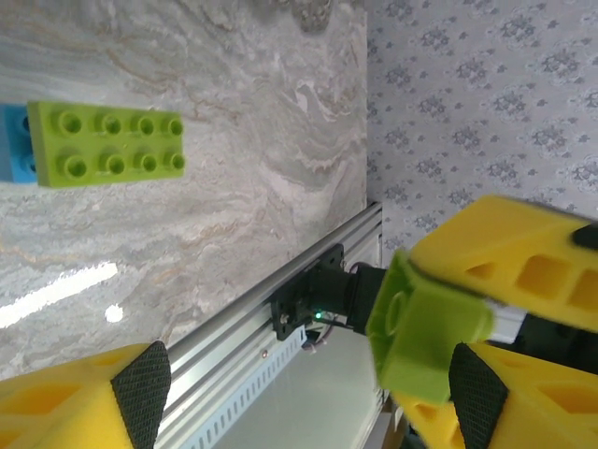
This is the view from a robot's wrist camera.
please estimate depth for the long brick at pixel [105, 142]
Maybe 148 millimetres.

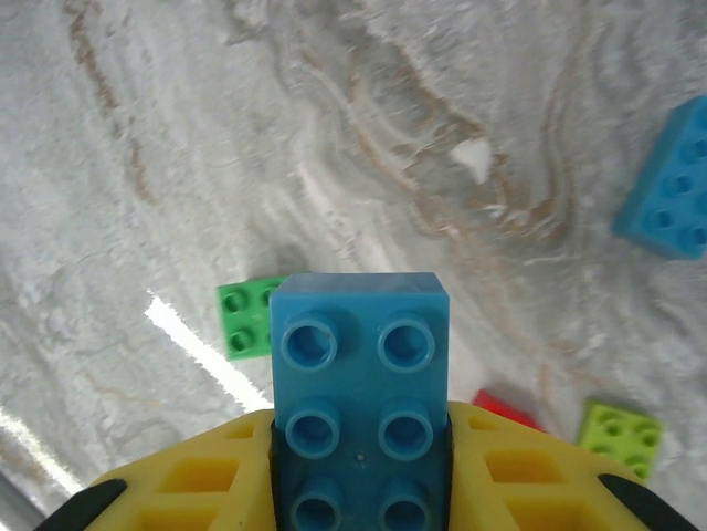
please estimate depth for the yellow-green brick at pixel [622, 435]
Maybe 195 millimetres.

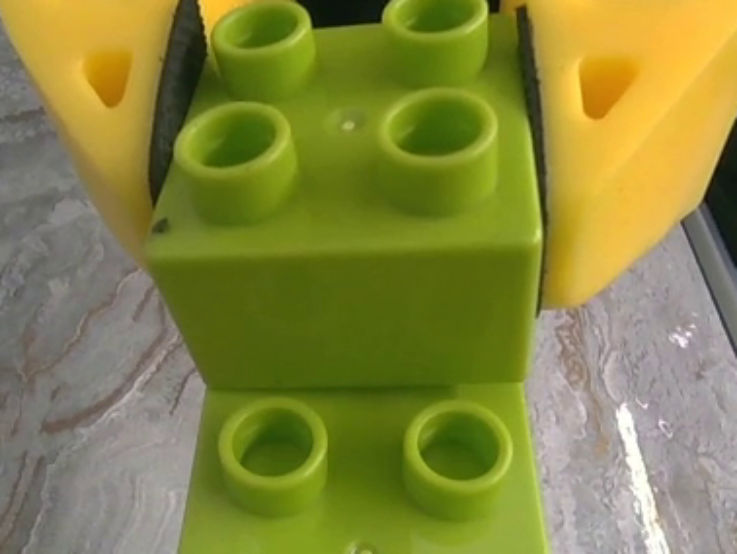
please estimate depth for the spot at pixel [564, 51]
Maybe 69 millimetres.

